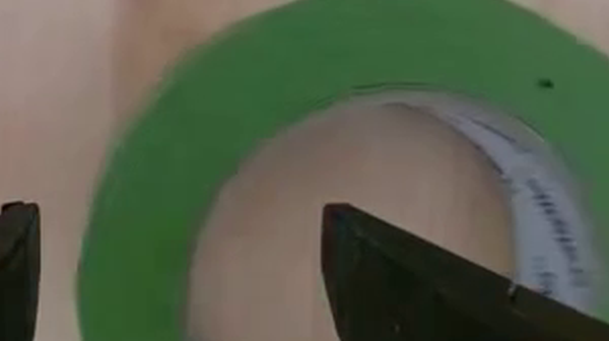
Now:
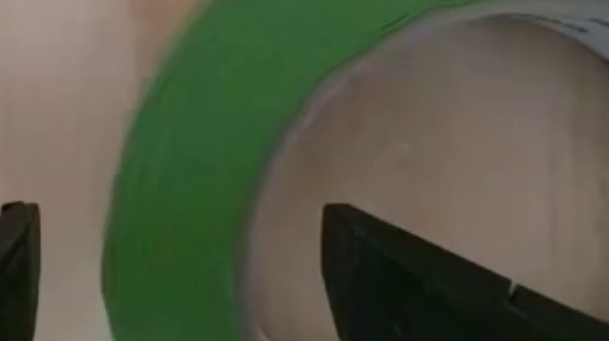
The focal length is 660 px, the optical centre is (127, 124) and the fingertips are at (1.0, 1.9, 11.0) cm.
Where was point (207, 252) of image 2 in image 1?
[163, 263]
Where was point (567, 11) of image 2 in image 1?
[441, 106]
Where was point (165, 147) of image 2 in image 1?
[137, 176]
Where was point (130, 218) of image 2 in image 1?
[100, 233]
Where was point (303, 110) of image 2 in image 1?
[246, 161]
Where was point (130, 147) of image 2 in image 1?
[111, 173]
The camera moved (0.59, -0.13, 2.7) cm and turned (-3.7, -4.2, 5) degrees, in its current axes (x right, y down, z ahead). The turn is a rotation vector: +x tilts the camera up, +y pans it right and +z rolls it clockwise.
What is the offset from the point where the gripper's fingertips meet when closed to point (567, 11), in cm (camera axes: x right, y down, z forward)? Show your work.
In image 1: (441, 106)
Lens distortion: small
With the camera's turn undone = (441, 106) rotated by (3.7, 4.2, -5) degrees = (500, 31)
Disparity in x = 500 − 567 = -67 px
Pixels from centre = 500 − 127 = 373 px
Depth = (focal length × move right − pixels from centre × move ahead) ÷ disparity = (660 × 0.59 − 373 × 2.7) ÷ (-67) = (389.4 − 1007.1) ÷ (-67) = -617.7 ÷ (-67) = 9.2 cm
Right of the camera = (x − centre x) × depth ÷ focal length = (567 − 127) × 9.2 ÷ 660 = 6.1 cm
Down from the camera = (y − centre y) × depth ÷ focal length = (11 − 124) × 9.2 ÷ 660 = -1.6 cm
Offset = (right, down, depth) − fingertips = (6.1, -1.6, 9.2) − (1.0, 1.9, 11.0) = (5.1, -3.5, -1.8) cm
Between the fingers? no
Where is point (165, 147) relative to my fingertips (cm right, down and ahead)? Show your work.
In image 1: (137, 176)
Lens distortion: small
With the camera's turn undone = (137, 176) rotated by (3.7, 4.2, -5) degrees = (188, 130)
Disparity in x = 188 − 165 = 23 px
Pixels from centre = 188 − 127 = 61 px
Depth = (focal length × move right − pixels from centre × move ahead) ÷ disparity = (660 × 0.59 − 61 × 2.7) ÷ 23 = (389.4 − 164.7) ÷ 23 = 224.7 ÷ 23 = 9.8 cm
Right of the camera = (x − centre x) × depth ÷ focal length = (165 − 127) × 9.8 ÷ 660 = 0.6 cm
Down from the camera = (y − centre y) × depth ÷ focal length = (147 − 124) × 9.8 ÷ 660 = 0.3 cm
Offset = (right, down, depth) − fingertips = (0.6, 0.3, 9.8) − (1.0, 1.9, 11.0) = (-0.4, -1.6, -1.2) cm
Between the fingers? no
